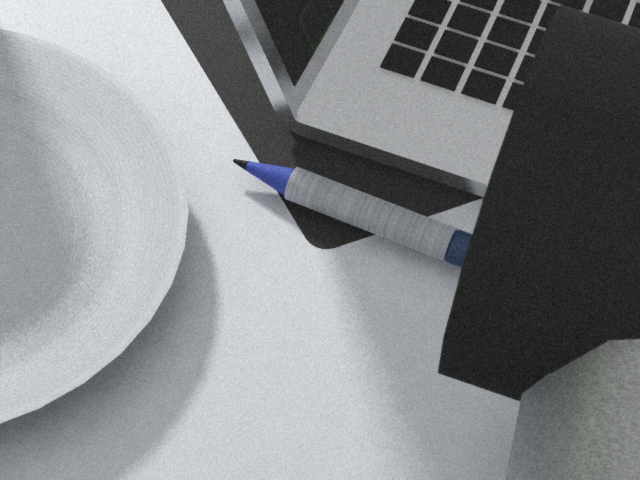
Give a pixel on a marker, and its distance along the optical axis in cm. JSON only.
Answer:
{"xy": [364, 211], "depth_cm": 64.5}

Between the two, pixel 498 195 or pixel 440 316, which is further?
pixel 440 316

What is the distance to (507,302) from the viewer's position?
0.301 meters

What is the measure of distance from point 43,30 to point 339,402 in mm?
236

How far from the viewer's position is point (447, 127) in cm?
67.9

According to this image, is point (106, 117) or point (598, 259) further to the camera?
point (106, 117)

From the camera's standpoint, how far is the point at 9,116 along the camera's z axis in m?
0.672

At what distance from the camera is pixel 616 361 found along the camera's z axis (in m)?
0.296

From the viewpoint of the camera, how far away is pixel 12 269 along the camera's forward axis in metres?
0.624

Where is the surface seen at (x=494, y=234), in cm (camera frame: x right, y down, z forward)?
(3.3, -0.1, 29.7)

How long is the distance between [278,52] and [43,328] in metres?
0.156

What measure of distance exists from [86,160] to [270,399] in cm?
13.5

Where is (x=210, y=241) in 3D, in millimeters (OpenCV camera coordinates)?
(-45, 1, 646)

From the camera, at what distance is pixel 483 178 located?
66.3 cm

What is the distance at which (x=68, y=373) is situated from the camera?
58.0cm

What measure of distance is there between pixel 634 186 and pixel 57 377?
33.0 cm

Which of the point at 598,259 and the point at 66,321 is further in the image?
the point at 66,321

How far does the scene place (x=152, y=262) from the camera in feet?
2.022
